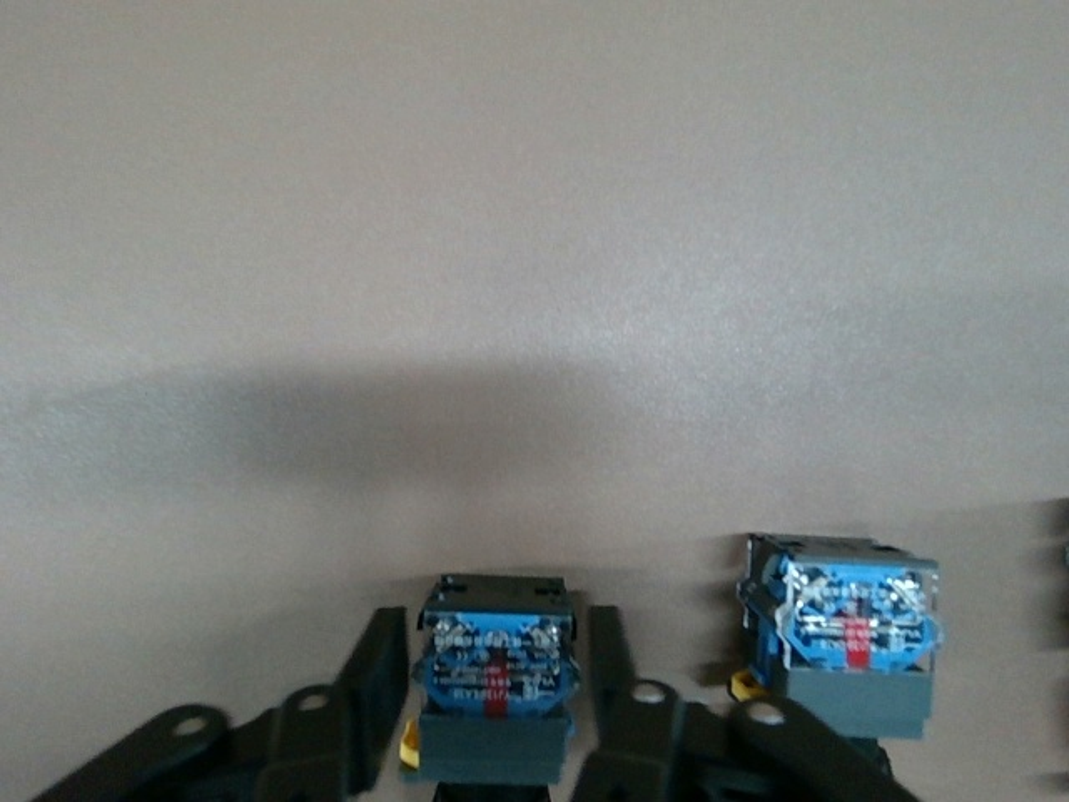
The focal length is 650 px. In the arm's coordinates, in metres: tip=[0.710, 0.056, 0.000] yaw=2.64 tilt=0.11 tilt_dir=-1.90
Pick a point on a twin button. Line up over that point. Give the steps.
Twin button: pixel (844, 644)
Spot straight below the gripper: (496, 638)
Offset right in the image ≈ 0.077 m
Offset up in the image ≈ 0.007 m
Image right, in the arm's axes = (cos(yaw), sin(yaw)) = (cos(2.64), sin(2.64)) = (-0.877, 0.481)
Image up, in the arm's axes = (-sin(yaw), cos(yaw)) = (-0.481, -0.877)
Move = offset right · image right + offset up · image up = 0.077 · (-0.877, 0.481) + 0.007 · (-0.481, -0.877) = (-0.071, 0.031) m
New position = tip + move = (0.710, 0.056) + (-0.071, 0.031) = (0.639, 0.087) m
Length of the move = √((-0.071)² + 0.031²) = 0.077 m
Already lined up (within 0.02 m)? 0.077 ≥ 0.02, so no
